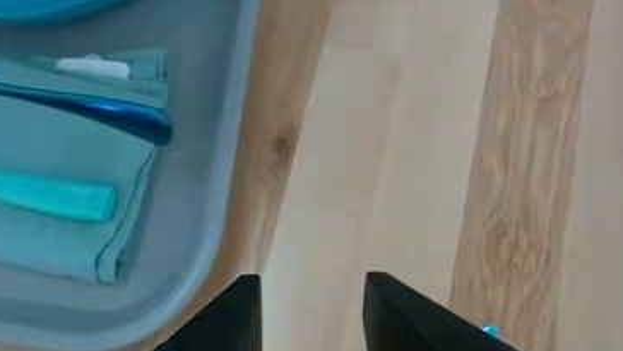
Pixel (77, 230) nearer to the lens than pixel (55, 29)?
Options: No | Yes
Yes
Can you tell how far pixel (562, 117) is from the camera?
Options: 3.3cm | 29.1cm | 6.7cm | 14.0cm
29.1cm
How much distance separates the camera from pixel (172, 189)?
Options: 28.7cm | 18.4cm | 11.7cm
28.7cm
Pixel (77, 230) from pixel (392, 107), distance?
Options: 17.5cm | 2.4cm | 4.6cm | 9.0cm
17.5cm
